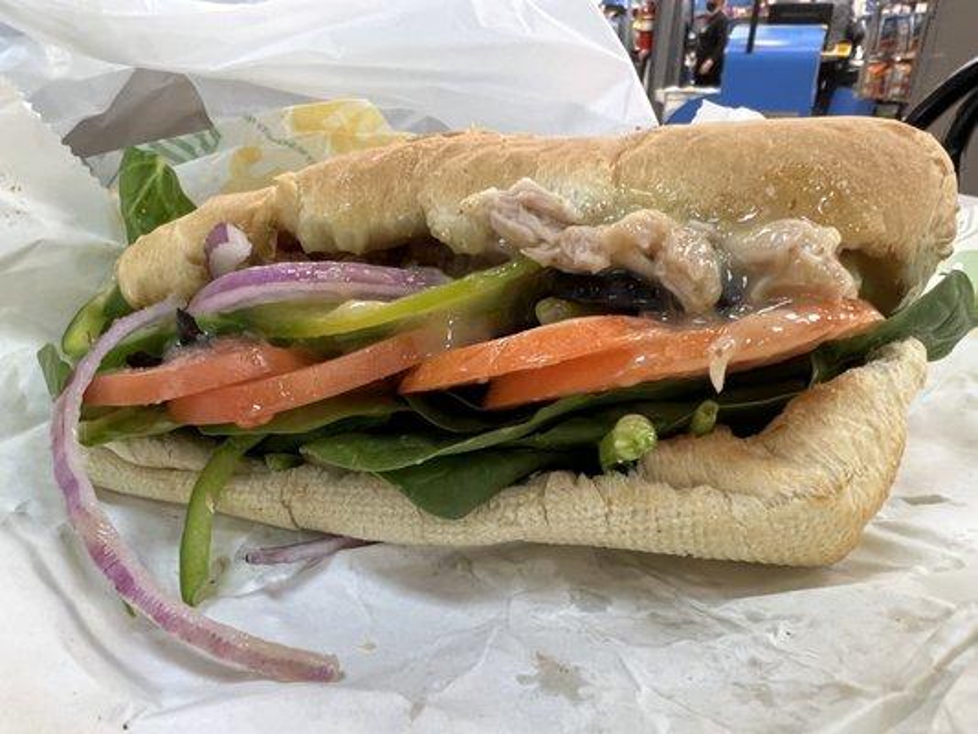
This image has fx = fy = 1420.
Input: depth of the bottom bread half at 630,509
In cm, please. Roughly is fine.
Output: Looks like 25 centimeters.
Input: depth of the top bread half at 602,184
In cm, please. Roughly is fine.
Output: Looks like 26 centimeters.
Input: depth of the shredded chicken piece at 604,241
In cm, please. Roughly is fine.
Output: Looks like 25 centimeters.
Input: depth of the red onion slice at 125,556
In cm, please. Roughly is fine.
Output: Looks like 27 centimeters.
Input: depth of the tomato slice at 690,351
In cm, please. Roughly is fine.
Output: Looks like 24 centimeters.
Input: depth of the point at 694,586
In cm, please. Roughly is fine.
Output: Looks like 26 centimeters.
